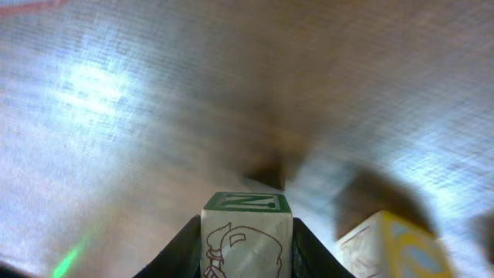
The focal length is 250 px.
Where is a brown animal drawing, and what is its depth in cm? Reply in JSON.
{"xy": [244, 248], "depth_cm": 7.5}
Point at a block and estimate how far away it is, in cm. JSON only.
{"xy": [245, 218], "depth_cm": 7.6}
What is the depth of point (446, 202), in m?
0.09
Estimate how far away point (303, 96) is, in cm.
8.0
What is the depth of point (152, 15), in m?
0.08
